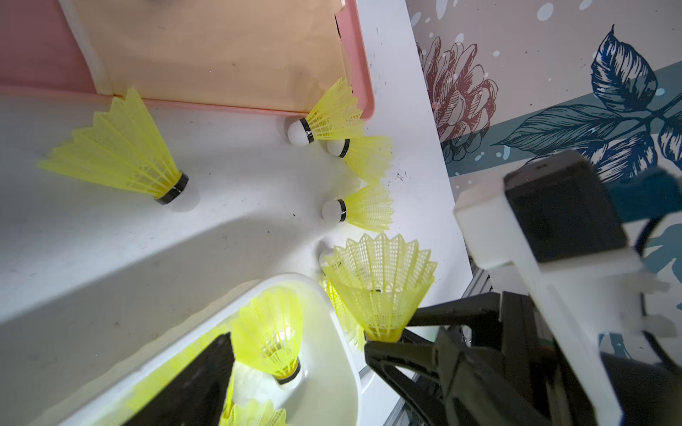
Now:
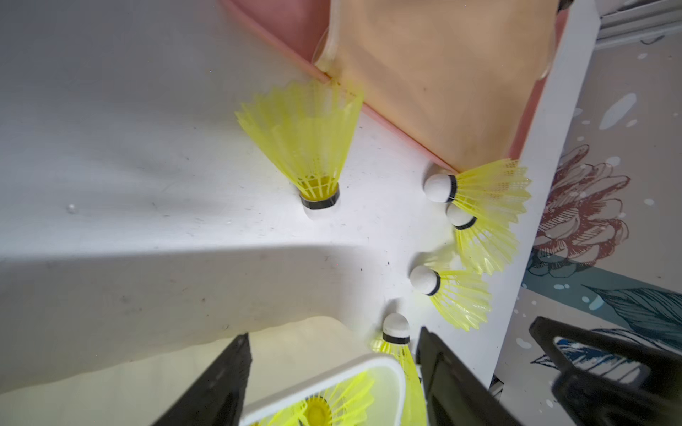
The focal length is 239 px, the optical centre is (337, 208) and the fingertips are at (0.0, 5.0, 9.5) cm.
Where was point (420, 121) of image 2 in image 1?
[248, 91]
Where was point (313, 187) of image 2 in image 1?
[150, 184]
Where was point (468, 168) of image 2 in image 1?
[313, 105]
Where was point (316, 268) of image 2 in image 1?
[219, 249]
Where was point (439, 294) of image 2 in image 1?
[356, 214]
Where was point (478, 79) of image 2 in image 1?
[282, 34]
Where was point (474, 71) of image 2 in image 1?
[273, 29]
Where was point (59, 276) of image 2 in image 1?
out of view
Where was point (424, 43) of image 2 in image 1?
[207, 29]
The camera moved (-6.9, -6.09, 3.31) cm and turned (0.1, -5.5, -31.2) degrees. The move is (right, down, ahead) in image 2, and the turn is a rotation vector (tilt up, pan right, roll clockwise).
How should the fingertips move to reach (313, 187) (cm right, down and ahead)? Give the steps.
Same point in image 1: (150, 184)
Lens distortion: small
Without the rotation = (150, 184) rotated by (-0.1, 5.5, 31.2) degrees = (220, 104)
Disparity in x = 220 - 313 = -93 px
Pixels from centre = 220 - 337 = -117 px
Depth = (focal length · move right - pixels from centre · move ahead) / disparity = (239 · (-6.9) - (-117) · 3.31) / (-93) = (-1649.1 - (-387.27)) / (-93) = -1261.83 / (-93) = 13.6 cm
Right of the camera = (x - centre x) · depth / focal length = (313 - 337) · 13.6 / 239 = -1.4 cm
Down from the camera = (y - centre y) · depth / focal length = (187 - 208) · 13.6 / 239 = -1.2 cm
From the fingertips = (right, down, depth) - fingertips = (-1.4, -1.2, 13.6) - (0.0, 5.0, 9.5) = (-1.4, -6.2, 4.1) cm
Would the fingertips close on that exact spot? no
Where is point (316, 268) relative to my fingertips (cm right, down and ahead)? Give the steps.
Same point in image 1: (219, 249)
Lens distortion: small
Without the rotation = (219, 249) rotated by (-0.1, 5.5, 31.2) degrees = (241, 189)
Disparity in y = 189 - 268 = -79 px
Pixels from centre = 189 - 208 = -19 px
Depth = (focal length · move down - pixels from centre · move ahead) / disparity = (239 · (-6.09) - (-19) · 3.31) / (-79) = (-1455.51 - (-62.89)) / (-79) = -1392.62 / (-79) = 17.6 cm
Right of the camera ≈ -1.5 cm
Down from the camera ≈ 4.1 cm
From the fingertips = (right, down, depth) - fingertips = (-1.5, 4.1, 17.6) - (0.0, 5.0, 9.5) = (-1.5, -0.9, 8.1) cm
Would the fingertips close on that exact spot? no
